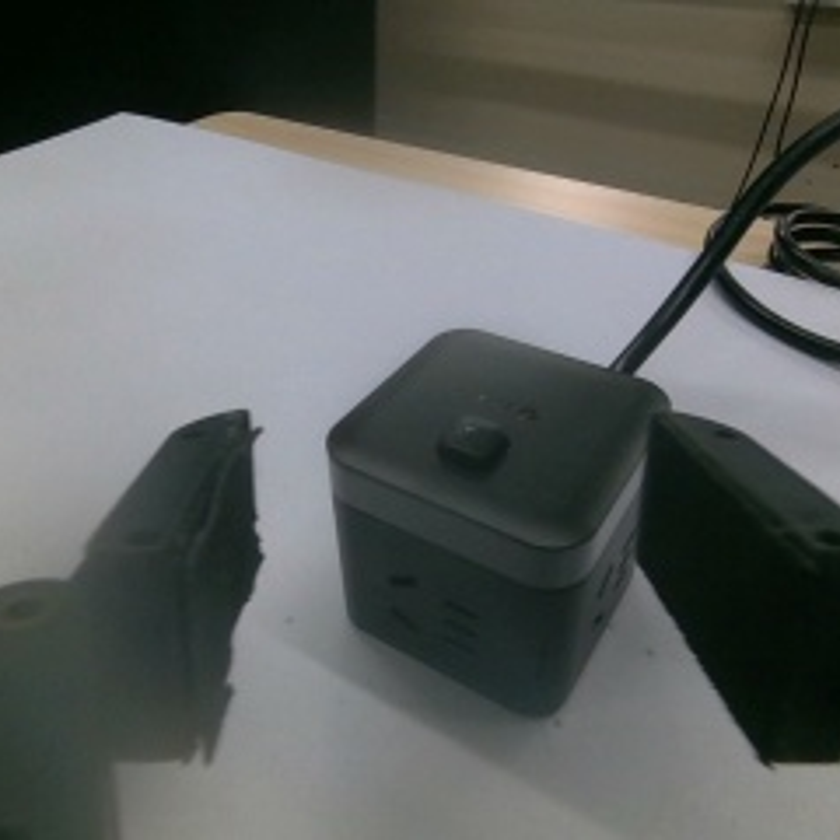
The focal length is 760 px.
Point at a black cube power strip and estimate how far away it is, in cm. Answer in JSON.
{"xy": [488, 449], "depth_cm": 15.1}
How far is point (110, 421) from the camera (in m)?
0.265
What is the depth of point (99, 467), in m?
0.245
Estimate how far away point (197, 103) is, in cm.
100.7
